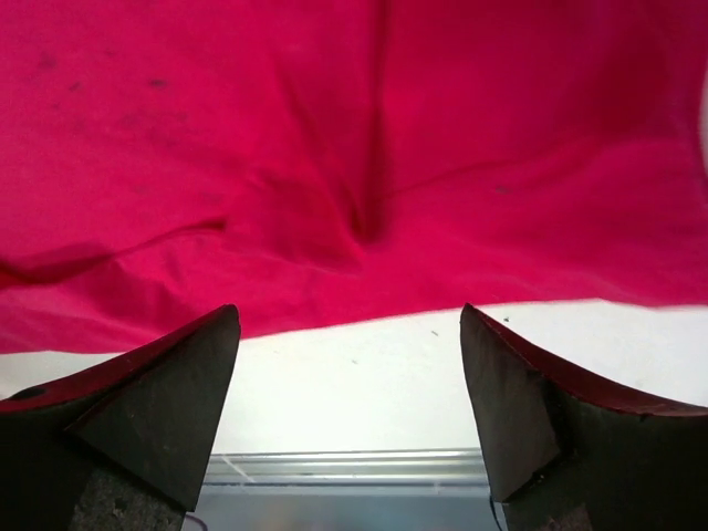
Prompt: The spot at (x=443, y=481) closer than 22 cm to the lens?
[A] No
[B] Yes
Response: A

Prompt: How far off is the spot at (x=474, y=492) from the spot at (x=605, y=231)?
[A] 60.5 cm
[B] 34.1 cm
[C] 10.8 cm
[D] 19.2 cm
Response: B

Prompt: Let me know the depth of the spot at (x=633, y=318).
[A] 24.8 cm
[B] 49.8 cm
Response: A

